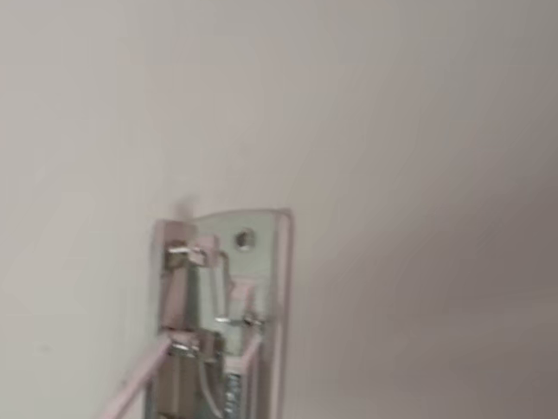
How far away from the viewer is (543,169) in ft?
0.46

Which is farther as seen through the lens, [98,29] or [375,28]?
[98,29]

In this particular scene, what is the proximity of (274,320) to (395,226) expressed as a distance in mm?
34

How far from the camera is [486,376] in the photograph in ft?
0.45

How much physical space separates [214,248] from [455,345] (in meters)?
0.06

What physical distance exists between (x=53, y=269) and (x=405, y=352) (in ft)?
0.39

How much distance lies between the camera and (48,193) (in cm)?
20.5

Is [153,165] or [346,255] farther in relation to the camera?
[153,165]

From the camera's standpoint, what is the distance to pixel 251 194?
166 mm

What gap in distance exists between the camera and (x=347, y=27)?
16.3 cm

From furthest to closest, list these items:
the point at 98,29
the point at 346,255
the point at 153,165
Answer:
the point at 98,29
the point at 153,165
the point at 346,255

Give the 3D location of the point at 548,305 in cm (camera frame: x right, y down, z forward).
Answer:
(4.7, 1.8, 13.4)

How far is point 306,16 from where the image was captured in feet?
0.55

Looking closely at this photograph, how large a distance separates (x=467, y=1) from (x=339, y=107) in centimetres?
3.0

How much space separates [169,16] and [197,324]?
0.09 metres

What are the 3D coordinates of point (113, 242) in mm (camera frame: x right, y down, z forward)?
(-52, 9, 185)

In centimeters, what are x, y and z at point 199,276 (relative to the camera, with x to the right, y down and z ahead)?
(-2.2, 1.8, 16.9)

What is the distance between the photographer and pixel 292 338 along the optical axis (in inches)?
6.05

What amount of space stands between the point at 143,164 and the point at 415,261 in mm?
83

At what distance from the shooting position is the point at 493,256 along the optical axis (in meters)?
0.14

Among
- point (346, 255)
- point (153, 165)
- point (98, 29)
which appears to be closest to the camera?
point (346, 255)

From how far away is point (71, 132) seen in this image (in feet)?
0.67
